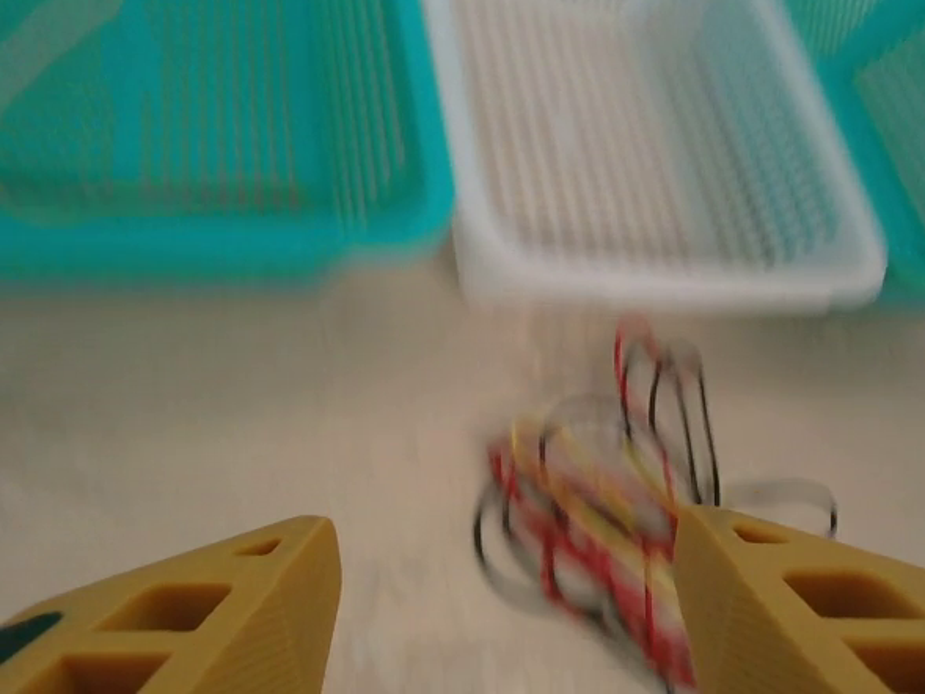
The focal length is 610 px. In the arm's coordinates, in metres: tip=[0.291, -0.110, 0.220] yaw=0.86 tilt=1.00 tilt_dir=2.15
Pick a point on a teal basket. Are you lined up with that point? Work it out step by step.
Teal basket: at (222, 104)
Going straight down, the gripper lands at: (308, 598)
Error right in the image: about -0.086 m
Error up in the image: about 0.248 m
Image right, in the arm's axes = (cos(yaw), sin(yaw)) = (cos(0.86), sin(0.86)) = (0.652, 0.758)
Image up, in the arm's axes = (-sin(yaw), cos(yaw)) = (-0.758, 0.652)
Move = error right * image right + error up * image up = -0.086 * (0.652, 0.758) + 0.248 * (-0.758, 0.652) = (-0.244, 0.097) m
New position = tip + move = (0.291, -0.110) + (-0.244, 0.097) = (0.047, -0.013) m
Length of the move = sqrt((-0.244)^2 + 0.097^2) = 0.263 m
Lined up (within 0.02 m)? 0.263 >= 0.02, so no
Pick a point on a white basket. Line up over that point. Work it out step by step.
White basket: at (650, 156)
Going straight down, the gripper lands at: (308, 598)
Error right in the image: about 0.205 m
Error up in the image: about 0.309 m
Image right, in the arm's axes = (cos(yaw), sin(yaw)) = (cos(0.86), sin(0.86)) = (0.652, 0.758)
Image up, in the arm's axes = (-sin(yaw), cos(yaw)) = (-0.758, 0.652)
Move = error right * image right + error up * image up = 0.205 * (0.652, 0.758) + 0.309 * (-0.758, 0.652) = (-0.101, 0.357) m
New position = tip + move = (0.291, -0.110) + (-0.101, 0.357) = (0.190, 0.247) m
Length of the move = sqrt((-0.101)^2 + 0.357^2) = 0.371 m
Lined up to begin with (within 0.02 m)? 0.371 >= 0.02, so no
